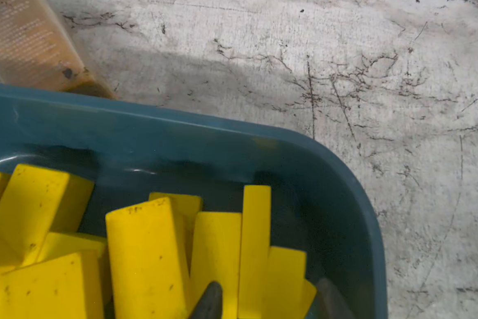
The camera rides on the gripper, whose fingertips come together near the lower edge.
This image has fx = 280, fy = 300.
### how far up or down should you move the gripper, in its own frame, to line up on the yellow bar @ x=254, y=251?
2.3 cm down

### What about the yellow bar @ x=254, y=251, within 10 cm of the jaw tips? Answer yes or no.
yes

